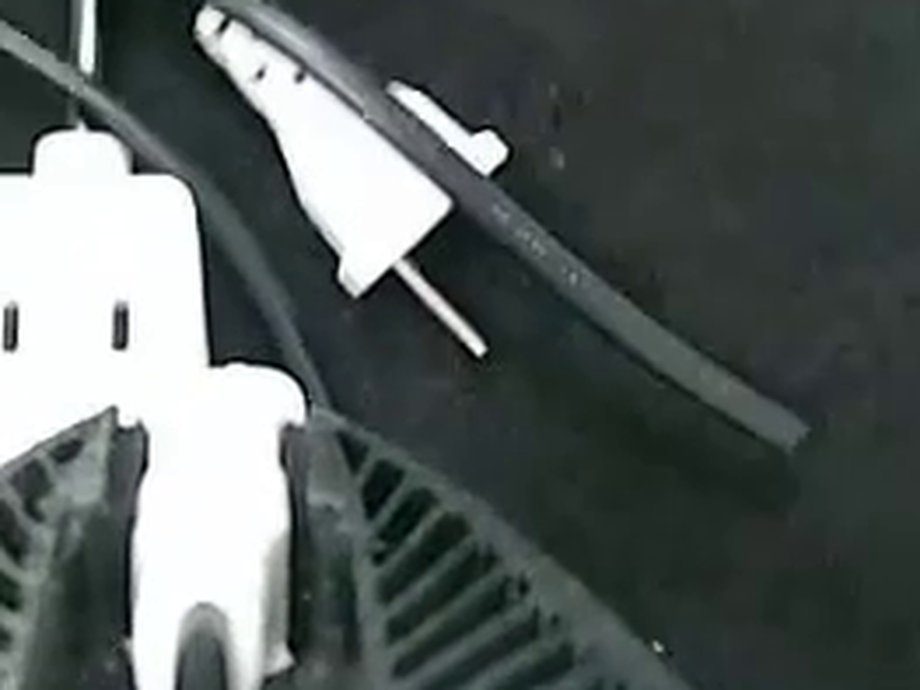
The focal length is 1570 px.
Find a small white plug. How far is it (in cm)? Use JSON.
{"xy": [211, 544], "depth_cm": 12.0}
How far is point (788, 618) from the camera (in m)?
0.18
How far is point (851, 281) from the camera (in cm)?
19.4
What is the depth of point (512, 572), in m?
0.11
